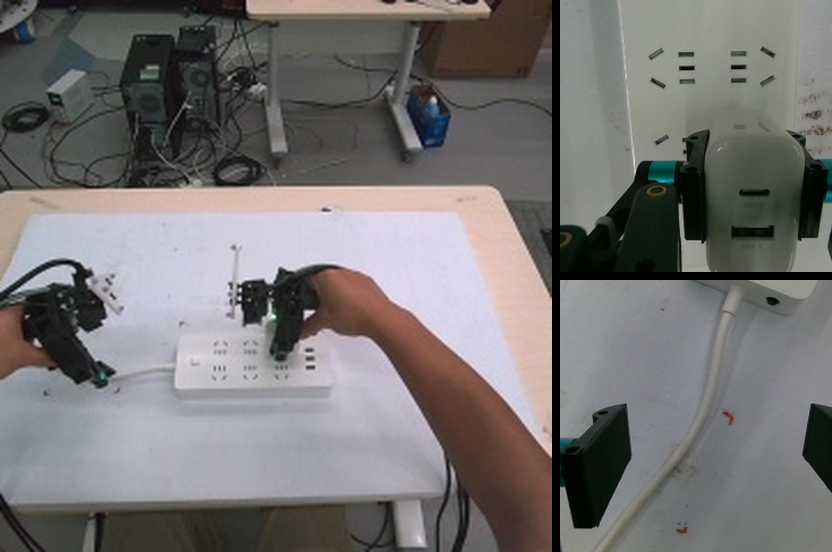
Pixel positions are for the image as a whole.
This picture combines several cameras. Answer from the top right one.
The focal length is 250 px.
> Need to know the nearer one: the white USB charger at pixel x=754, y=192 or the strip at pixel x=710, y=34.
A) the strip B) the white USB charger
B
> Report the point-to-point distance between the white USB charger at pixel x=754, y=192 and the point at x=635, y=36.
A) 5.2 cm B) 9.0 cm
B
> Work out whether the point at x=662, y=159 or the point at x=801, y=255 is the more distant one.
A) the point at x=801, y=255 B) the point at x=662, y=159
A
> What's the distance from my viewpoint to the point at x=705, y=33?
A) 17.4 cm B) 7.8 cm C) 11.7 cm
C
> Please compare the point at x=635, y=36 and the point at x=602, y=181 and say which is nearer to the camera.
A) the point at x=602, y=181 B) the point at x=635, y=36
B
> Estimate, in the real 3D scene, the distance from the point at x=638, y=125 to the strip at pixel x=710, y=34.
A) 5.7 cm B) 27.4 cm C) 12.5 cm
A
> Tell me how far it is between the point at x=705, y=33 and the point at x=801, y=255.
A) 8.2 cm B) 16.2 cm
B
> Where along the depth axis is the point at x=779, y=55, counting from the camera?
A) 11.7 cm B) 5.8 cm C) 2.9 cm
A
